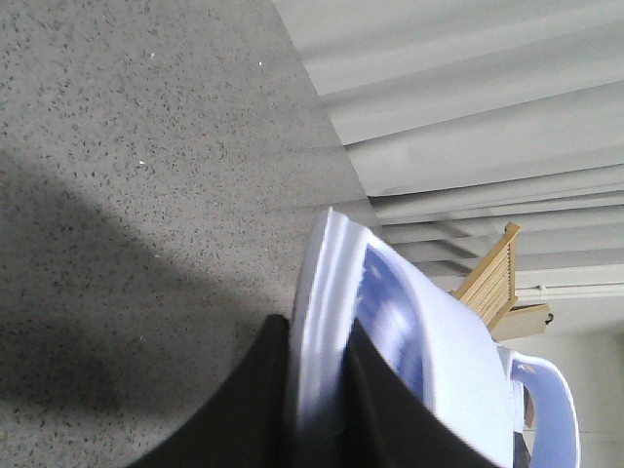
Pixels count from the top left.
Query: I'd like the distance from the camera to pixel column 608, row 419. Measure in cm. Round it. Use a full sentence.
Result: Pixel column 608, row 419 appears at a camera distance of 160 centimetres.
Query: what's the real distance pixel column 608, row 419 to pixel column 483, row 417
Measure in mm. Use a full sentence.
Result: A straight line from pixel column 608, row 419 to pixel column 483, row 417 would be 1831 millimetres long.
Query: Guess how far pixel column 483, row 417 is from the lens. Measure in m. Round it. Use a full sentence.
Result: From where the picture was taken, pixel column 483, row 417 is about 0.14 metres away.
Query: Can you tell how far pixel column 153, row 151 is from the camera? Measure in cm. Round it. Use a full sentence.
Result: The z-distance from the camera to pixel column 153, row 151 is 32 centimetres.
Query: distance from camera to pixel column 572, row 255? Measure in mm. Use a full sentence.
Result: In this image, the depth of pixel column 572, row 255 is roughly 1162 millimetres.
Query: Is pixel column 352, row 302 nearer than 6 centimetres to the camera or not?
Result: no
